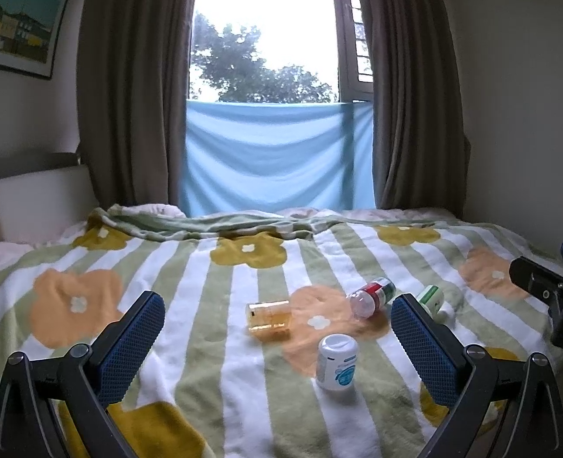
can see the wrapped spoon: NO
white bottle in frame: YES
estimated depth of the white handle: no white handle visible
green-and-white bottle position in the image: (431,299)
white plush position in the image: not in view
